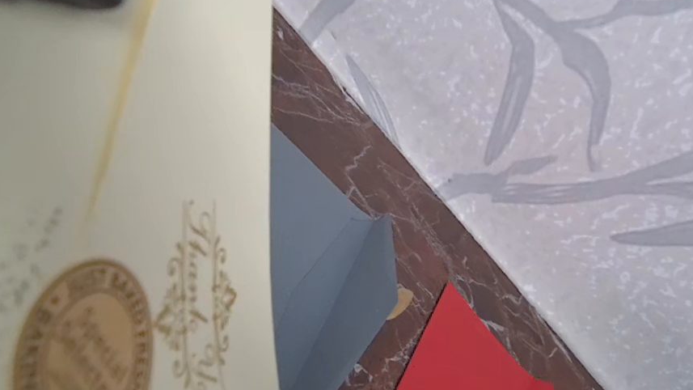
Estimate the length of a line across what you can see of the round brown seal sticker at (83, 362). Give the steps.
Real size ≈ 1.8 cm
Endpoints: (14, 362), (151, 362)
Apparent size = 151 - 14 = 137 px
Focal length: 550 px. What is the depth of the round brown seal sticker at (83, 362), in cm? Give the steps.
Depth = focal length * real size / apparent size = 550 * 1.8 / 137 = 7.2 cm
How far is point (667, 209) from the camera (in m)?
0.50
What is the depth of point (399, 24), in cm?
51.2
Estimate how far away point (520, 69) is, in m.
0.49
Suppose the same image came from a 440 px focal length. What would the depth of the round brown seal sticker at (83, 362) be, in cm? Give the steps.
Depth = focal length * real size / apparent size = 440 * 1.8 / 137 = 5.8 cm
